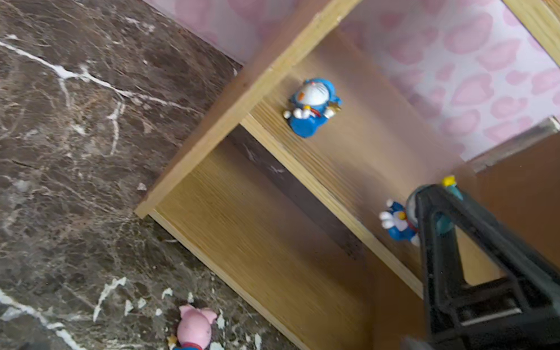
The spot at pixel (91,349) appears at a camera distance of 28 centimetres.
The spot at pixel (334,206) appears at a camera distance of 29 centimetres.
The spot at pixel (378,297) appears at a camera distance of 53 centimetres.
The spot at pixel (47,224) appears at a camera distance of 30 centimetres.
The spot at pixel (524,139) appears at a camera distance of 54 centimetres.
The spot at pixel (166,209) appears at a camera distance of 36 centimetres.
